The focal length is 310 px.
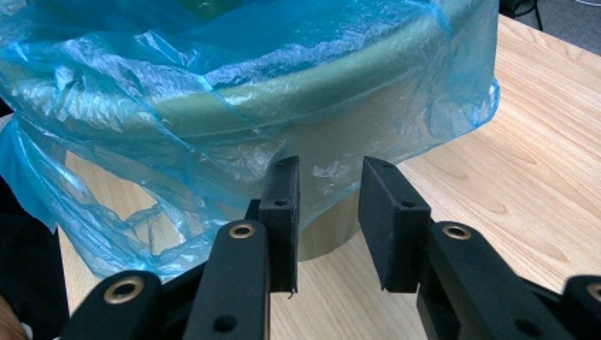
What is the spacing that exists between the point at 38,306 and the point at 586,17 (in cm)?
200.8

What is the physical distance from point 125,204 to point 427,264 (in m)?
0.314

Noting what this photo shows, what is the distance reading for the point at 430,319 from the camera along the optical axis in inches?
2.66

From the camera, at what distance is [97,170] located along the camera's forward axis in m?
0.341

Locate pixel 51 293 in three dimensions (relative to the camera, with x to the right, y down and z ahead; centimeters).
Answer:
(-23.1, 11.6, 28.4)

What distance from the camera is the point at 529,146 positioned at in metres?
0.294

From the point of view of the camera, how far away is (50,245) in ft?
0.984

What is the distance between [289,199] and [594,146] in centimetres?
34.9

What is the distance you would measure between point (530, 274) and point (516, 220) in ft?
0.146

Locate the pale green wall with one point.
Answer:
[333, 213]

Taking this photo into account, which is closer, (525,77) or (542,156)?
(542,156)

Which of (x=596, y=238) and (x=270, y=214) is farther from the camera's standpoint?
(x=596, y=238)

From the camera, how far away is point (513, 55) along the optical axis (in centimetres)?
37.2

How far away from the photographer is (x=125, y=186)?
1.062ft

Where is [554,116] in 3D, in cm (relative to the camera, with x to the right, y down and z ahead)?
(26.0, -5.4, 31.2)

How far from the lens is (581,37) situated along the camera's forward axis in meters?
1.285

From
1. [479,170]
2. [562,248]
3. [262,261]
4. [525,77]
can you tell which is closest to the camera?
[262,261]

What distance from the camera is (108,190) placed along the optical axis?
32.2cm
